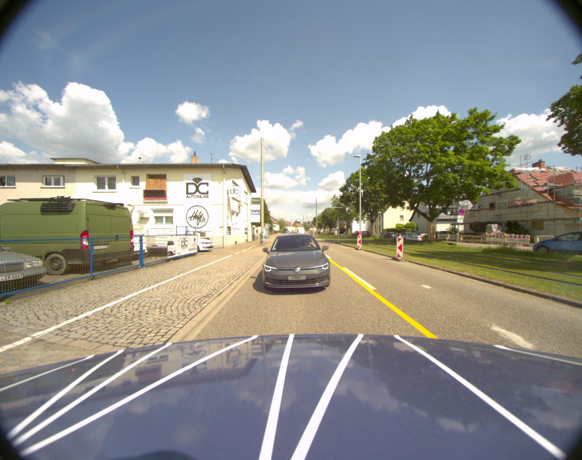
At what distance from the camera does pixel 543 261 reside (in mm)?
10729

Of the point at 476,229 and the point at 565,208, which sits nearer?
the point at 565,208

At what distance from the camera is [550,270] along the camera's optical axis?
8320 millimetres

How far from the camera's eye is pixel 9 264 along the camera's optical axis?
4.30m

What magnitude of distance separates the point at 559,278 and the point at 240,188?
22.3 meters

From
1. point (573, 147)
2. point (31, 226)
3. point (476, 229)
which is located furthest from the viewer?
point (476, 229)

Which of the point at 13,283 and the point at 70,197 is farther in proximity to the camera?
the point at 70,197

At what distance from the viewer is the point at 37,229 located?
6.62 meters

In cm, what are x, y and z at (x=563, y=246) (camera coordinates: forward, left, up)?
(1159, -1541, -77)

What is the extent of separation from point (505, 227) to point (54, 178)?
169 feet

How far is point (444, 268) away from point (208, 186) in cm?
1734

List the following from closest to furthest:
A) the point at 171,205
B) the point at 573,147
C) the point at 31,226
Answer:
the point at 31,226, the point at 573,147, the point at 171,205

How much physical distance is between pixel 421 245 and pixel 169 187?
25084mm

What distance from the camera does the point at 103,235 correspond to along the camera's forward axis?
734 cm

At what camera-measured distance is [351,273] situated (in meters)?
7.49

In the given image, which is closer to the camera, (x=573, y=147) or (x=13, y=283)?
(x=13, y=283)

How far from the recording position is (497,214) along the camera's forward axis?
29.1 m

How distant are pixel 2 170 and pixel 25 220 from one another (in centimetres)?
2072

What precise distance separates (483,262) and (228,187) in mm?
18388

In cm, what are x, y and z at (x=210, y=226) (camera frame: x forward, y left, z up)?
(1788, 719, 49)

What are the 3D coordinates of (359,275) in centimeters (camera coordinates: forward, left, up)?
(721, -237, -153)

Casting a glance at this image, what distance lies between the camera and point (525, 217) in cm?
2562

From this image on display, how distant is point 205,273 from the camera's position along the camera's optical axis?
7.92 m
